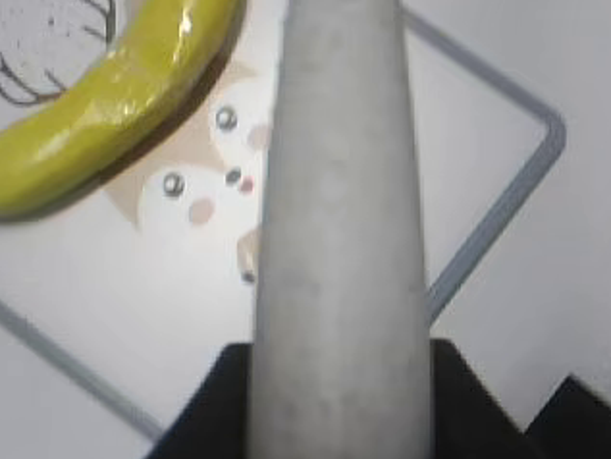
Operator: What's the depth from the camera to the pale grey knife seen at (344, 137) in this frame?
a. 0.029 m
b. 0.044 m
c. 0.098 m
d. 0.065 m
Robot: c. 0.098 m
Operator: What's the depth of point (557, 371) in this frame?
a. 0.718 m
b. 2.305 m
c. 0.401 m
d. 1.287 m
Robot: c. 0.401 m
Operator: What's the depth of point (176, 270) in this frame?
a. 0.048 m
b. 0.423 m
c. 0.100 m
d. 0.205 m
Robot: b. 0.423 m
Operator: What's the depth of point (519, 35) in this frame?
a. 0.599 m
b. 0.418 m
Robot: b. 0.418 m
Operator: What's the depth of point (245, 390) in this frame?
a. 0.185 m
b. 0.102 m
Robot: b. 0.102 m
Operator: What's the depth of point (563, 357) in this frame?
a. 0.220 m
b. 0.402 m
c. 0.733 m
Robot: b. 0.402 m
